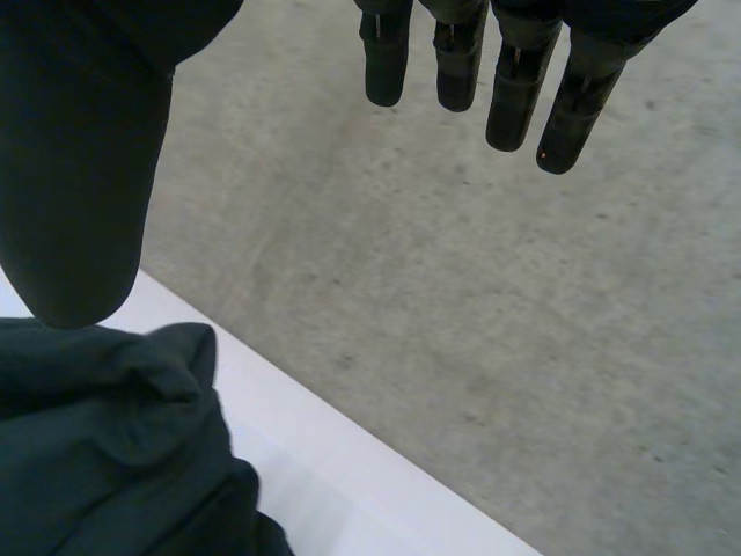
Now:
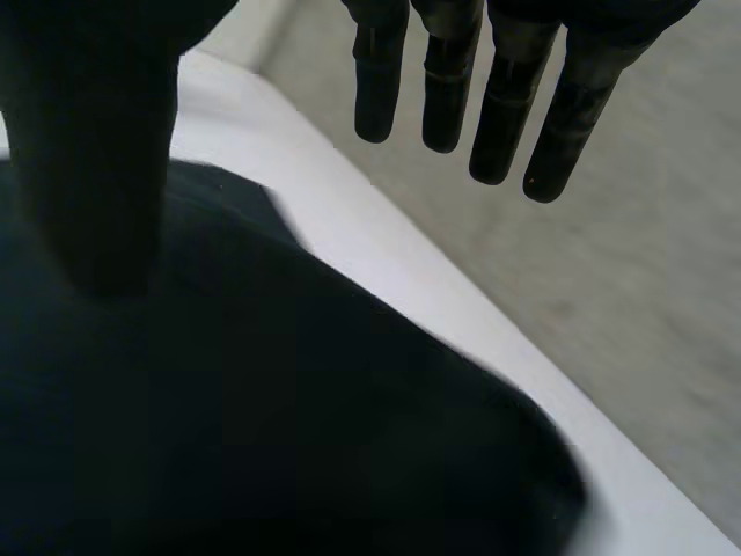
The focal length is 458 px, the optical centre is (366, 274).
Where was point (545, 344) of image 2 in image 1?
[339, 401]
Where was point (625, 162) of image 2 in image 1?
[372, 219]
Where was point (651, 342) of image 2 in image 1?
[426, 378]
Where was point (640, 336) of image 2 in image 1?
[417, 375]
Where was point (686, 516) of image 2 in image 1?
[480, 533]
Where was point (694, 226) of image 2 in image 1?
[436, 269]
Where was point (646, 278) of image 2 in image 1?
[410, 321]
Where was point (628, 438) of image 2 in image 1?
[426, 472]
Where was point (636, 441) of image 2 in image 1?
[433, 473]
